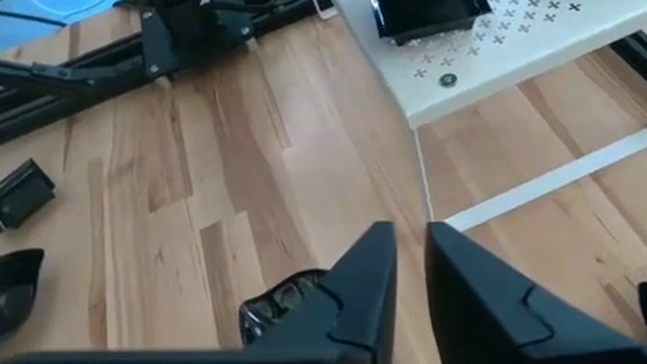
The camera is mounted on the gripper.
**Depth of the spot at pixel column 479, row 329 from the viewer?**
6.9 centimetres

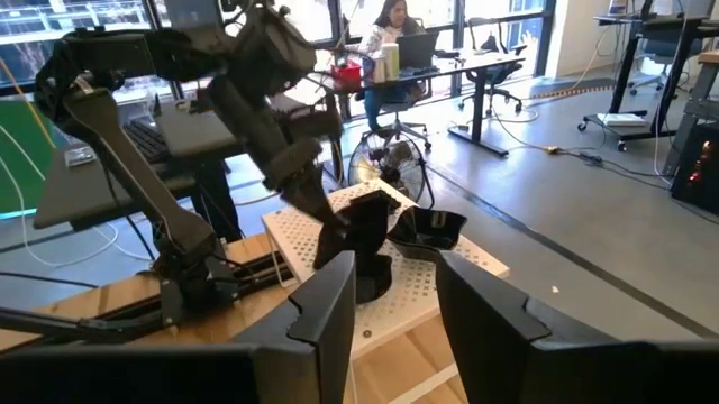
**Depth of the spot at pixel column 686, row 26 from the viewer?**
246.6 centimetres

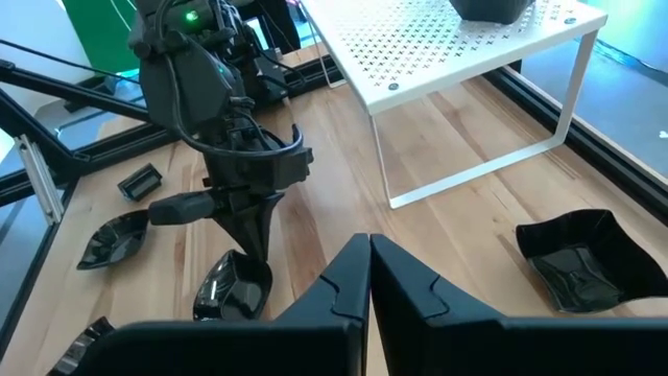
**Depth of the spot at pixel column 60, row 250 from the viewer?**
50.2 centimetres

